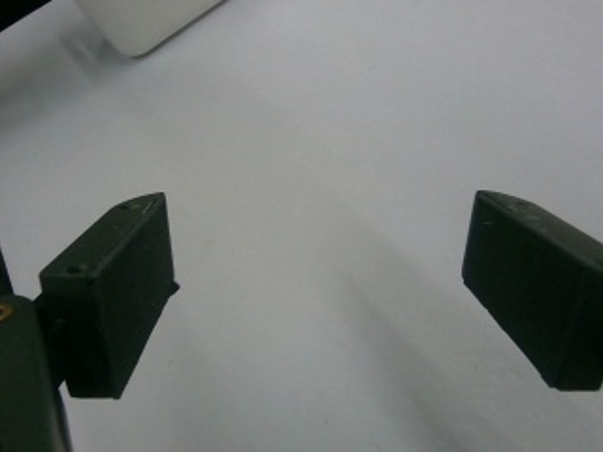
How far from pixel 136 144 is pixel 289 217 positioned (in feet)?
0.45

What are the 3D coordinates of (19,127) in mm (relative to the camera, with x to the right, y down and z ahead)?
(-232, -82, 329)

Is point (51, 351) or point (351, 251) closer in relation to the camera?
point (51, 351)

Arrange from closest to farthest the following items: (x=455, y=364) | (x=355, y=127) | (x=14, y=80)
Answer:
(x=455, y=364), (x=355, y=127), (x=14, y=80)

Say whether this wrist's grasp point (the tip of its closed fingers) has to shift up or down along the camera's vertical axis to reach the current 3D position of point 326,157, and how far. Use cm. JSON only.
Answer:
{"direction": "up", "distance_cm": 4.4}

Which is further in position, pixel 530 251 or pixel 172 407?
pixel 172 407

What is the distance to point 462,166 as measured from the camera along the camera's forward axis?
197 millimetres

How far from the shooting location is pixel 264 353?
17.1 cm

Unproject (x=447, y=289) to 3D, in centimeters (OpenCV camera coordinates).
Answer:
(5.9, 2.5, 16.6)

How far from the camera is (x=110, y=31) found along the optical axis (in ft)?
1.01

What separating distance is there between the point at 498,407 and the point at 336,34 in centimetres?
24.4

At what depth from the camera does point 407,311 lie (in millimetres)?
165

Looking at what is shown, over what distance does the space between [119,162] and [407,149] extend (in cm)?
18.4

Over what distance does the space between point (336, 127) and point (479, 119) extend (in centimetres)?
7.4

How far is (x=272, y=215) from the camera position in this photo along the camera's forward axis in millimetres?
210

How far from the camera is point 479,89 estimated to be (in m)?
0.22

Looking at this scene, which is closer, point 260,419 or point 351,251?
point 260,419

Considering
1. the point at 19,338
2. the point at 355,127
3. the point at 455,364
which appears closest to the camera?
the point at 19,338

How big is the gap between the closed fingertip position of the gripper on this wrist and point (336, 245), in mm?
79

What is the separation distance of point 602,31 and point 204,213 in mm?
234

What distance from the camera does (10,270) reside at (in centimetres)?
24.1

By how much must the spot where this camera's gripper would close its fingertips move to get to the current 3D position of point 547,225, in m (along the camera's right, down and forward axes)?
(0.045, -0.007, -0.028)

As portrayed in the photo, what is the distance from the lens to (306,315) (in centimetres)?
17.6

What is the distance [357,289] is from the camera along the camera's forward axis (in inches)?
6.93

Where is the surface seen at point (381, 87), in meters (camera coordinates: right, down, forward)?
(0.047, -0.081, 0.241)

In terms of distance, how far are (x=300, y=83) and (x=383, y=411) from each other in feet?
0.65

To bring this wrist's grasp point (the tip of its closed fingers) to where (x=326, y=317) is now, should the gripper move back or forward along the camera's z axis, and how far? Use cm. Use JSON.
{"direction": "forward", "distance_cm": 6.0}
